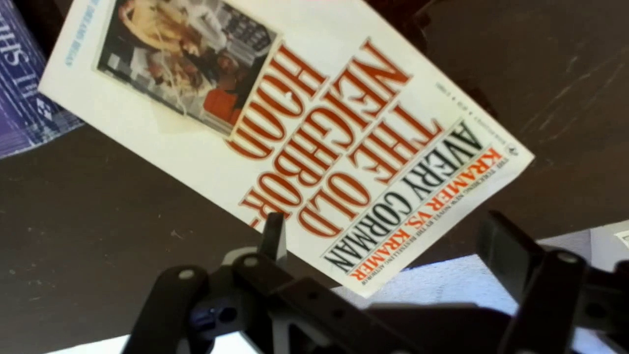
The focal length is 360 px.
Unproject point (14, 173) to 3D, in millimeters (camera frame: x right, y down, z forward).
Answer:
(-166, -3, 198)

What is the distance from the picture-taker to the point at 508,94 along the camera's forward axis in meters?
0.156

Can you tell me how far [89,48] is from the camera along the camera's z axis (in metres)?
0.138

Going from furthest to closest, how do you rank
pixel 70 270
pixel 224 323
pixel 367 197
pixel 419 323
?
1. pixel 70 270
2. pixel 367 197
3. pixel 224 323
4. pixel 419 323

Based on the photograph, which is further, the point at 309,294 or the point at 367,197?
the point at 367,197

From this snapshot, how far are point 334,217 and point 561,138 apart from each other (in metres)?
0.109

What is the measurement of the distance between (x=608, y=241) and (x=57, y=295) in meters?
1.310

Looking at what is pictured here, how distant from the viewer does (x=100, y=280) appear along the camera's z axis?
0.234 meters

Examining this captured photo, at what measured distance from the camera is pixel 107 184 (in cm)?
19.6

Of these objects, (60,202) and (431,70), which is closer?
(431,70)

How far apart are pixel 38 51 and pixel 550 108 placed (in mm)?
222

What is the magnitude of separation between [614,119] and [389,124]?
10.1cm

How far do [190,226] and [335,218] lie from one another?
0.090 metres

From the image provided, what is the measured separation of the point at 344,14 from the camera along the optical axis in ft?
0.419

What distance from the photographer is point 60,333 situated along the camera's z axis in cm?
26.4

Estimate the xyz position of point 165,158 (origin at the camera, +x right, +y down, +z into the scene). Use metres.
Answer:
(-0.067, -0.009, 0.159)

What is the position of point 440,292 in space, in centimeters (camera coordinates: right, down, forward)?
(44.9, 41.3, 131.4)

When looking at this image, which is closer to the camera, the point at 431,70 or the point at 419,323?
the point at 419,323

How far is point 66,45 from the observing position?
13.8 centimetres

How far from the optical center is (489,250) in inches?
5.95

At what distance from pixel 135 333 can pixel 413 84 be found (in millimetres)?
119

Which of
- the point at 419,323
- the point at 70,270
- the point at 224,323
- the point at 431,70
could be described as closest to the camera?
the point at 419,323

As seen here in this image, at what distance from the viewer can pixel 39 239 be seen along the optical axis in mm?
220
